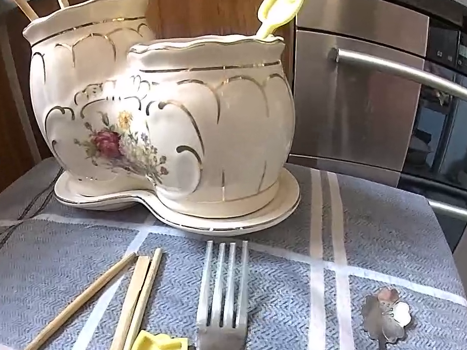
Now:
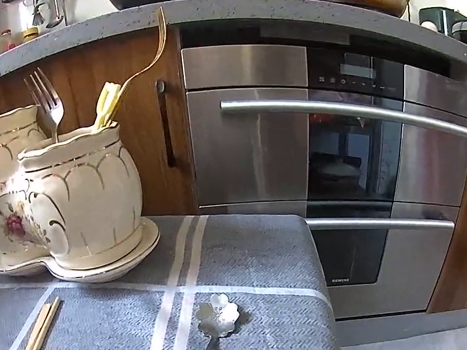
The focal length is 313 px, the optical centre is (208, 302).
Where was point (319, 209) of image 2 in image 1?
[410, 185]
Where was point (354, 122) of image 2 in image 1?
[463, 106]
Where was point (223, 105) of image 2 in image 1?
[340, 52]
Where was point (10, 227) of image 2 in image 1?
[99, 146]
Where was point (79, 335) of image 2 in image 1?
[199, 310]
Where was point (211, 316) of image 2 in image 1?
[377, 312]
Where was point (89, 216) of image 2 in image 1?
[241, 149]
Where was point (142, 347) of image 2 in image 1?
[297, 343]
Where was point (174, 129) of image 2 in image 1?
hidden
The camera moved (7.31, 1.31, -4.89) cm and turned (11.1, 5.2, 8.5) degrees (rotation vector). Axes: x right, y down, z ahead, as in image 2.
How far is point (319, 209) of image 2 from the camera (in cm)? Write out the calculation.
Match in image 1: (410, 185)
Lens distortion: too large to triangulate
Depth by eye ~ 54.9 cm
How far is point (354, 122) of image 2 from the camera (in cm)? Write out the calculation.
Match in image 1: (463, 106)
Lens distortion: too large to triangulate
Depth by eye ~ 43.2 cm
